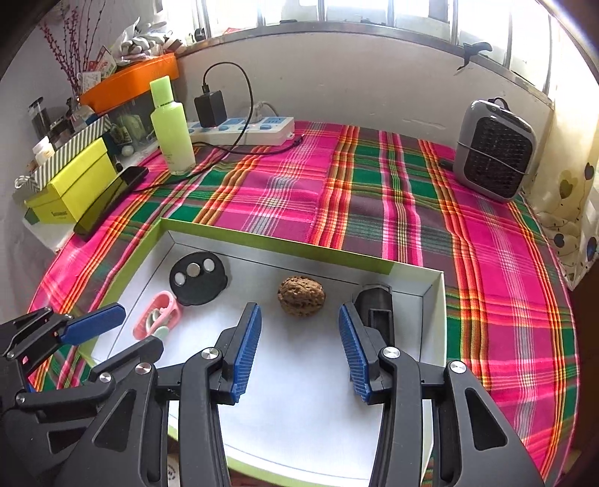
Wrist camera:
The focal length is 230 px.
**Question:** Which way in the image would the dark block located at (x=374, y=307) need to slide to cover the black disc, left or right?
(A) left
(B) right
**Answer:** (A)

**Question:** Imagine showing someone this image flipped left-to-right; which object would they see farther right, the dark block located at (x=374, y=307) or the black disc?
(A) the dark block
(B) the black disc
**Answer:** (B)

